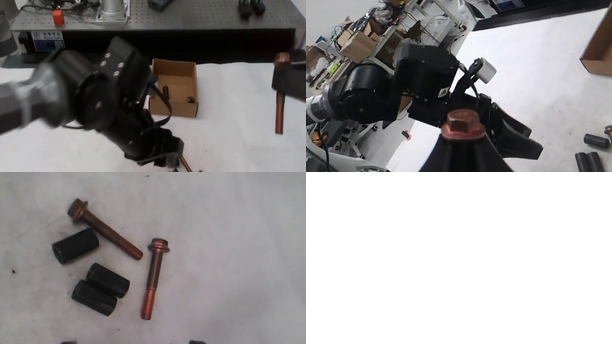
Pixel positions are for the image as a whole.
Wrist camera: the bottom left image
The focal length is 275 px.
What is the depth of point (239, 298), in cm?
30.8
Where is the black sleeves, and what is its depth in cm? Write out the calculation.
Position in the image: (108, 280)
Edges: (89, 270), (127, 291)
Apparent span = √((127 − 89)² + (291 − 270)²) = 43 px
Real span ≈ 3.6 cm
Depth = focal length × real span ÷ apparent span = 275 × 3.6 ÷ 43 = 23.0 cm
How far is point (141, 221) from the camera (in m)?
0.26
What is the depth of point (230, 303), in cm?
30.1
